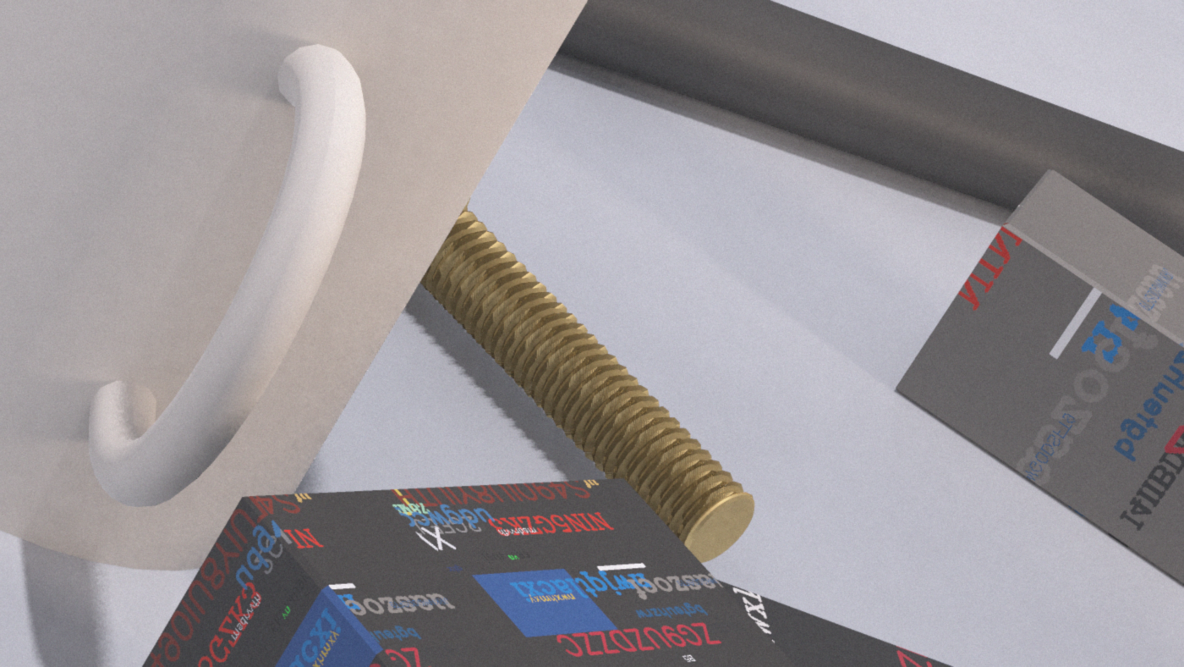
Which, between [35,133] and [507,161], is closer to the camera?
[35,133]

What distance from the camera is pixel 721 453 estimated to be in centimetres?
84.6

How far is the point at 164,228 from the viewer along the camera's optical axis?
677mm

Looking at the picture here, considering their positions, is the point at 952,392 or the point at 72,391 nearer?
the point at 72,391

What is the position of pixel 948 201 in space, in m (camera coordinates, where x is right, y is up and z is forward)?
(0.076, 0.028, 1.000)

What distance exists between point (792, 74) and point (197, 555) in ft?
0.920

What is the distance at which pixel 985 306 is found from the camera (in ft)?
2.935

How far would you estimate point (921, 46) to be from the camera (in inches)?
42.07

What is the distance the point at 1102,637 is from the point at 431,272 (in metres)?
0.146

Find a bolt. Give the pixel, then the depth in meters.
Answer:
[585, 388], 0.802 meters

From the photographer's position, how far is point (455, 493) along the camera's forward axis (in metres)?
0.639

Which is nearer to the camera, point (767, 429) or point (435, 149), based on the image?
point (435, 149)

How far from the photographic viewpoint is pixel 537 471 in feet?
2.637

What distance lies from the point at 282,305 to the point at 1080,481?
291mm

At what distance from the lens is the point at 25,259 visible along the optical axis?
682 mm

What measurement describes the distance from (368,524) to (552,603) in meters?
0.028

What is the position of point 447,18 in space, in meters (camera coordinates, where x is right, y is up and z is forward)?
(-0.021, 0.045, 0.667)

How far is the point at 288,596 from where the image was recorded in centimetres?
60.5
